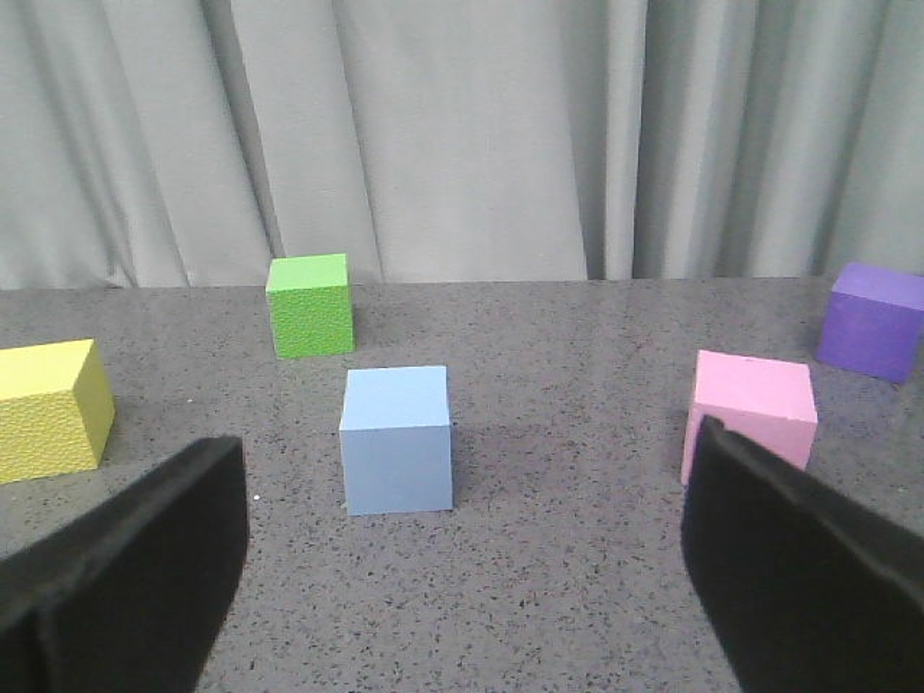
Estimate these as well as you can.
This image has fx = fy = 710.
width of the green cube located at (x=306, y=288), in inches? Probably around 2.3 in.
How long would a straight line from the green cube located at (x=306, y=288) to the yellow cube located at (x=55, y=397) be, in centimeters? Close to 18.0 cm.
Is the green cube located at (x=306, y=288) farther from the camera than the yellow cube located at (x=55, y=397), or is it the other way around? The green cube is the more distant one.
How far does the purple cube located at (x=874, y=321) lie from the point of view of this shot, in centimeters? Roughly 50.0 cm from the viewpoint.
